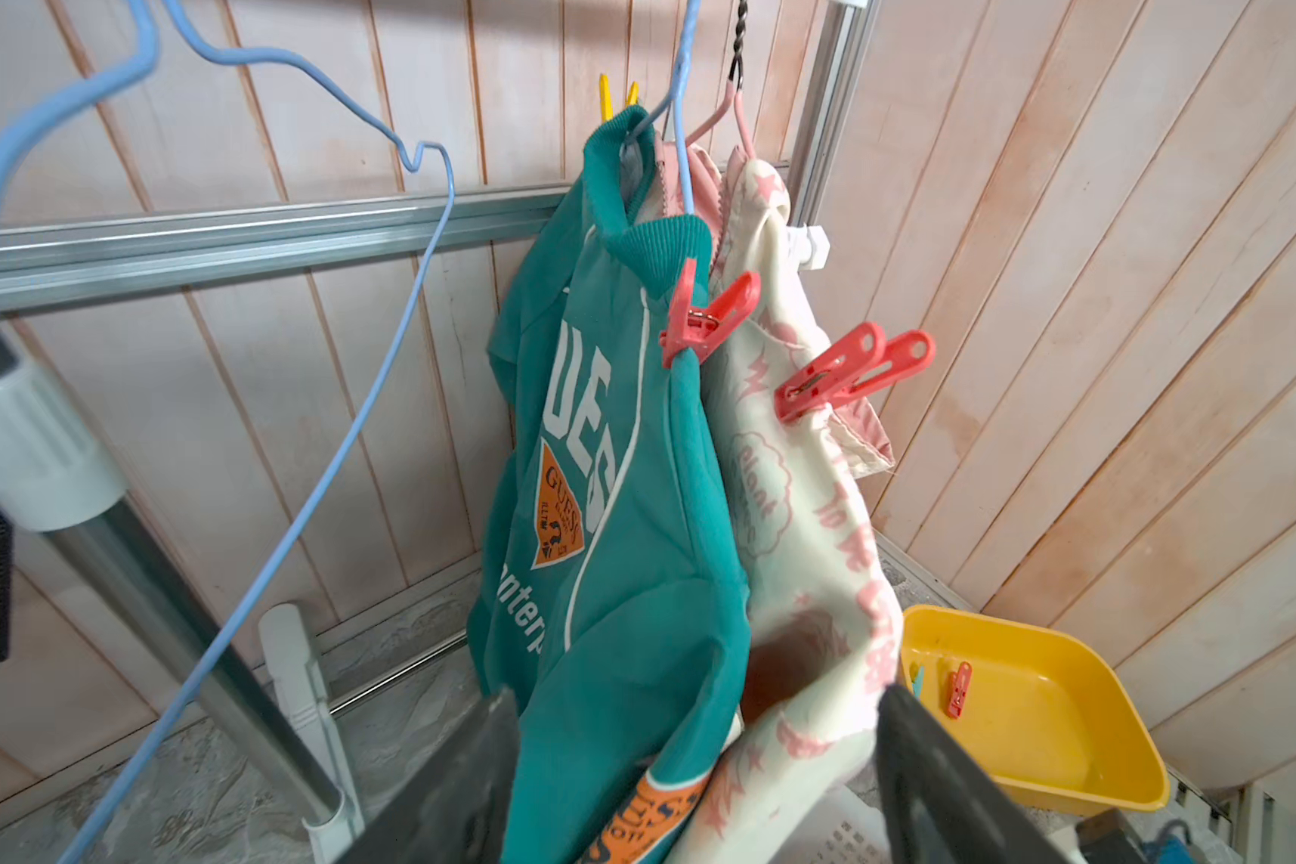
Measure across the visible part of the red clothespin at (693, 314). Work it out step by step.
Physical size ≈ 2.3 cm
Edges: (669, 307), (735, 328)
Apparent size = √((735 - 669)² + (328 - 307)²) = 69 px
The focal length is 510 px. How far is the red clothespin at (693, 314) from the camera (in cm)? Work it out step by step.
Distance from the camera = focal length × physical size / apparent size = 510 × 2.3 / 69 = 17.0 cm
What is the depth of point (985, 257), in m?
0.571
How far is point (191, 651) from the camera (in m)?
0.221
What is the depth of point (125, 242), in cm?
27.5
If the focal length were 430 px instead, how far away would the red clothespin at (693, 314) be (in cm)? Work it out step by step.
Distance from the camera = focal length × physical size / apparent size = 430 × 2.3 / 69 = 14.3 cm
